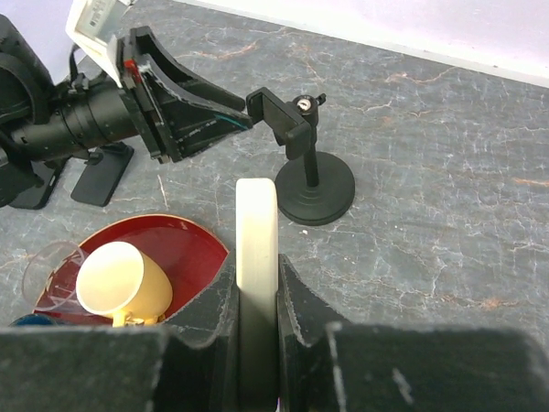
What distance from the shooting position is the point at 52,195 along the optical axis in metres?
0.59

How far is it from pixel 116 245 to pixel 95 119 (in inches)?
6.07

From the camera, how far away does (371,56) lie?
0.60m

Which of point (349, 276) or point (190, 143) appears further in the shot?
point (349, 276)

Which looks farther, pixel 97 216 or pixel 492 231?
pixel 97 216

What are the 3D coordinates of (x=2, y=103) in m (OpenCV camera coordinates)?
(-0.209, -0.078, 0.267)

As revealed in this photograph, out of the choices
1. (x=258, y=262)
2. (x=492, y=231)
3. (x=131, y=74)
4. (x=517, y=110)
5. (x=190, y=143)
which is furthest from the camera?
(x=517, y=110)

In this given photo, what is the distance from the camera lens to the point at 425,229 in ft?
1.50

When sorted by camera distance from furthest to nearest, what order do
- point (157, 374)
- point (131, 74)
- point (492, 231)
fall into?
point (492, 231) → point (131, 74) → point (157, 374)

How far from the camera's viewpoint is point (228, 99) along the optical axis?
370 millimetres

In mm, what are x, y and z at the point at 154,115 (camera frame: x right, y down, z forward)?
(-105, -79, 311)

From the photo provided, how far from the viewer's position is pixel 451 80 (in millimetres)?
553

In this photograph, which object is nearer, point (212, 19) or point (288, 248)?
point (288, 248)

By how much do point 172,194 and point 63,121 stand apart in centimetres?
25.3

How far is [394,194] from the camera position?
1.592 feet

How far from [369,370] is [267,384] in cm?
7.7

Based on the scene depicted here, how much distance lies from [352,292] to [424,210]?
5.69 inches

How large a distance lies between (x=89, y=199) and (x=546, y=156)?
663mm

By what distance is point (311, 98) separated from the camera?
14.16 inches

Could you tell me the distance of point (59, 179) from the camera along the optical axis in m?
0.60

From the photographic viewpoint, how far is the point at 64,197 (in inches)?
22.95

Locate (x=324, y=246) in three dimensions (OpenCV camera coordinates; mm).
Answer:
(65, 53, 469)

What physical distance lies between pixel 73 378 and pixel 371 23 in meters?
0.70
